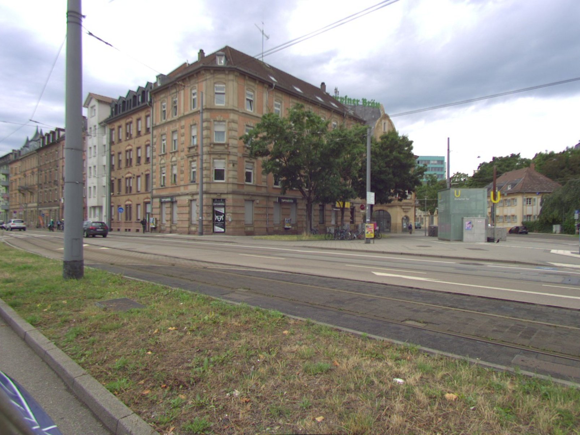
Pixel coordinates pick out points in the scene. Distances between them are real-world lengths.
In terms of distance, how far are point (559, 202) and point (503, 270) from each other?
58285mm

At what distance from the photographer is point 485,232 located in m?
26.5

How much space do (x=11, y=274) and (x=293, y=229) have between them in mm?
31965

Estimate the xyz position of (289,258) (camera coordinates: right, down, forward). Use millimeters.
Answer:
(5, 1706, 15462)

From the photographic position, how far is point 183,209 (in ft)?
120

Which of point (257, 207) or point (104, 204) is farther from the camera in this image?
point (104, 204)

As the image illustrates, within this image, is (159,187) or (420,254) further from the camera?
(159,187)

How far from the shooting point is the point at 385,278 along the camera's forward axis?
31.5 ft

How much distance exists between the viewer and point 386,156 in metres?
37.8

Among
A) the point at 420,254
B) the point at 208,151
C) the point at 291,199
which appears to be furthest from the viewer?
the point at 291,199

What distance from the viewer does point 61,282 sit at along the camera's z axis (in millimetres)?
8354

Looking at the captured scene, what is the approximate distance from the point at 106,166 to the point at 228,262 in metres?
43.6

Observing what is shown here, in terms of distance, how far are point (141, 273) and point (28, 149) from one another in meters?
88.7

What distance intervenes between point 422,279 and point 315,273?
294cm

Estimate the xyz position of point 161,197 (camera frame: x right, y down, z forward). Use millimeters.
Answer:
(-13713, -2096, 39502)

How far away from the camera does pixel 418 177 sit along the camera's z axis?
4176 centimetres

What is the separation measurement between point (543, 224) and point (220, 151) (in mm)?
56770

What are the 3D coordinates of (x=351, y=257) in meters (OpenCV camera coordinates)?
(2.80, 1.75, 16.23)

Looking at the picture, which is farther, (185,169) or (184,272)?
(185,169)

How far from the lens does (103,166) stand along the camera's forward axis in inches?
2009

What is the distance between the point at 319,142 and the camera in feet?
101

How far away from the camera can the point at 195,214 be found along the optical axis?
35133mm

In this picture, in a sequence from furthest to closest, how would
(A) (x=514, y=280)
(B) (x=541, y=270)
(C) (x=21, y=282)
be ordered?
1. (B) (x=541, y=270)
2. (A) (x=514, y=280)
3. (C) (x=21, y=282)
